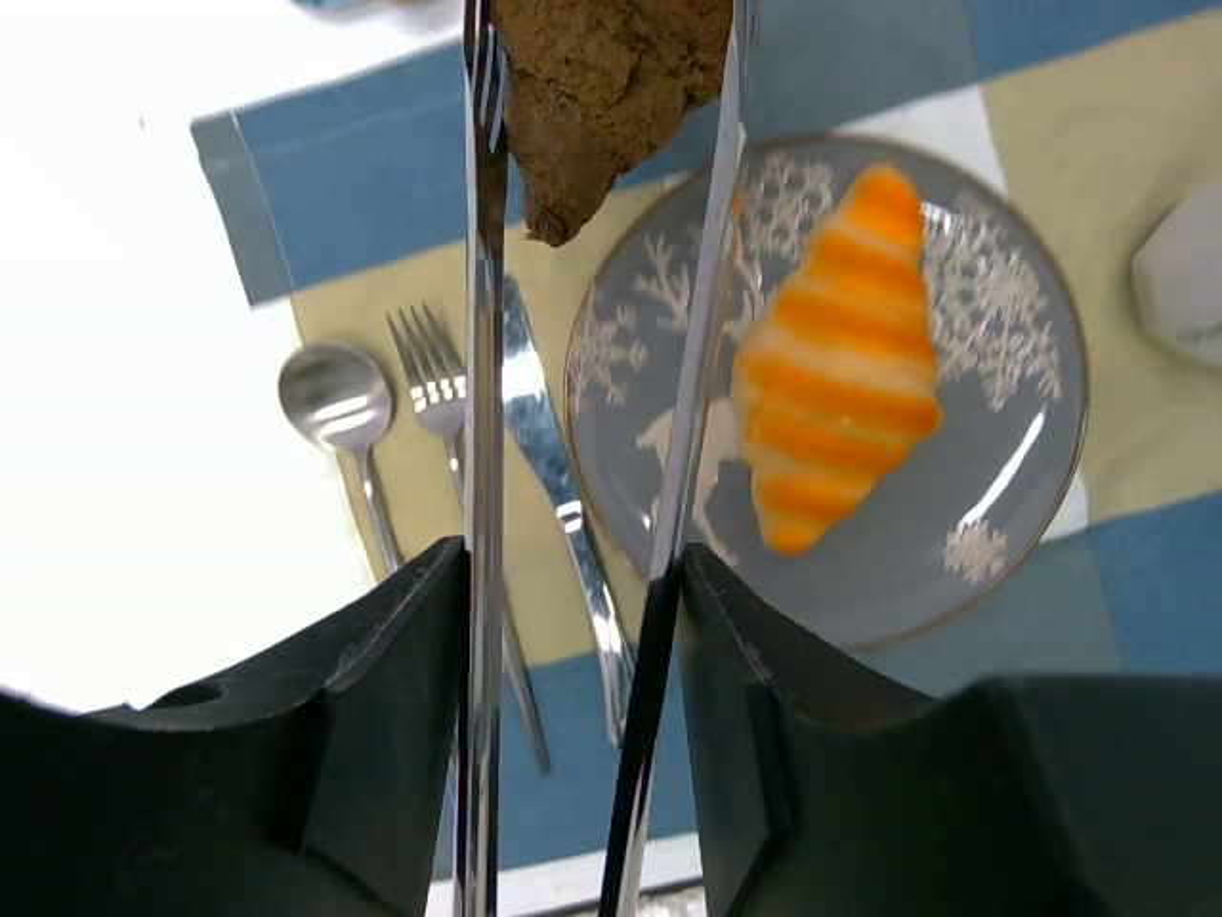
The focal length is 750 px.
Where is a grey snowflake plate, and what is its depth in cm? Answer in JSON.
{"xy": [951, 520], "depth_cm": 31.8}
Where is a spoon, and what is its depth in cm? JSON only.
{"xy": [337, 402], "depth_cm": 32.7}
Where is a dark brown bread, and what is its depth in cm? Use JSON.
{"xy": [608, 75], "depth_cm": 17.0}
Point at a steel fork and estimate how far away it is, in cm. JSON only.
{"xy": [430, 362], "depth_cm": 33.5}
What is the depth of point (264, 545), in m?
0.354
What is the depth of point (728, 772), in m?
0.088
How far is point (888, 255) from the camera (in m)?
0.279
